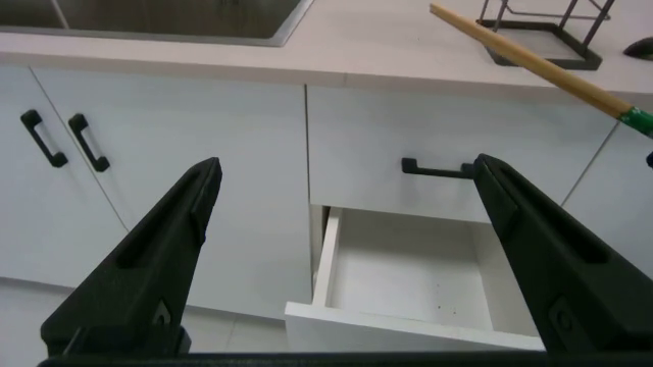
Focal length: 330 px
**Where along the depth axis is the open drawer located at 409,275, counting from the camera?**
Close to 25.7 in.

**Where along the depth axis is the black handle located at 439,172, counting from the camera?**
Close to 17.6 in.

**Where along the depth axis is the surface at 306,49, counting from the camera?**
Close to 17.1 in.

**Where along the depth axis is the surface at 190,40, counting from the camera?**
Close to 17.9 in.

**Where along the depth axis is the surface at 630,230, counting from the camera?**
Close to 19.8 in.

**Where along the depth axis is the surface at 143,298, counting from the camera?**
Close to 2.8 in.

**How far into the scene is the surface at 348,273, counting from the camera?**
The surface at 348,273 sits about 25.6 in away.

**Estimate how far the open drawer located at 409,275 lies from the surface at 190,40 in the physical scene.**
Estimated: 21.6 in.

